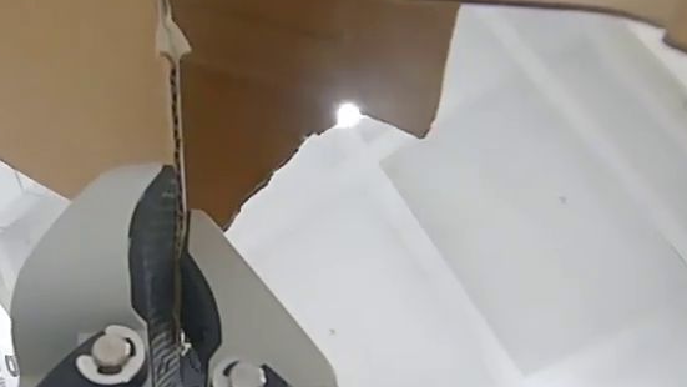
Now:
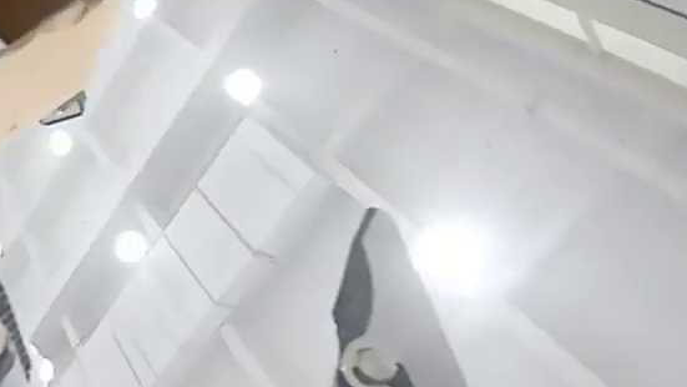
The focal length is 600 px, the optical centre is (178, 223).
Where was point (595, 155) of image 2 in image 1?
[501, 47]
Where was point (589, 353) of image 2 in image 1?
[436, 227]
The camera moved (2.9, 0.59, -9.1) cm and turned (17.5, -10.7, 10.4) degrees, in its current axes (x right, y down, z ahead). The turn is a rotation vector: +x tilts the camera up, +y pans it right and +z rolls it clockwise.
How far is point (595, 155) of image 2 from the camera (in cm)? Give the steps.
Match in image 1: (501, 47)
Lens distortion: too large to triangulate
Depth ≈ 458.6 cm
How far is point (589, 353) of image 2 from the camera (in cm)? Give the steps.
Match in image 1: (436, 227)
Lens distortion: too large to triangulate
Depth ≈ 429.4 cm
